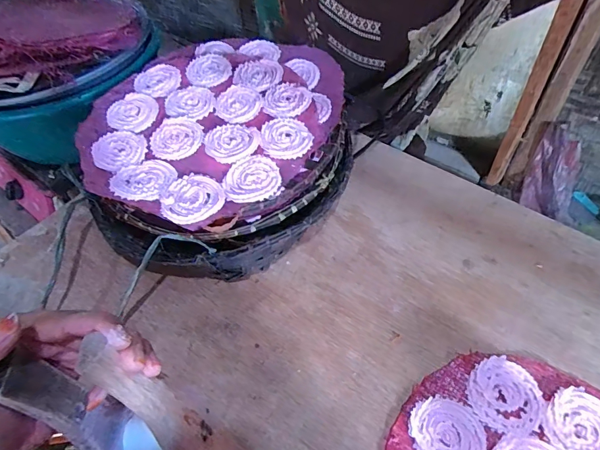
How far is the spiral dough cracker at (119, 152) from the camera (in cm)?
56.9
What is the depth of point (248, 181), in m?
0.525
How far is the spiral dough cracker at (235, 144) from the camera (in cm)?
56.8
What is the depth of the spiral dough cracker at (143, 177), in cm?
53.6
